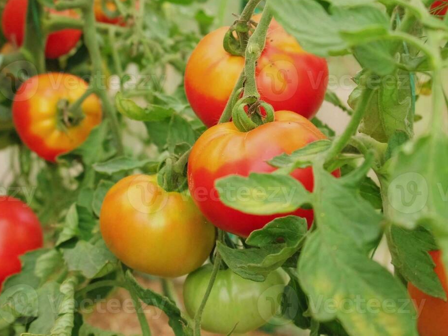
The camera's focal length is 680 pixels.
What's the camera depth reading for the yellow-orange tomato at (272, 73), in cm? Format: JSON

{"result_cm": 32.9}

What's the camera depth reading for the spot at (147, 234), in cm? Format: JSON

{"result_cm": 33.0}

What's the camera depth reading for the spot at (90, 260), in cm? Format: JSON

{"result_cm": 37.4}

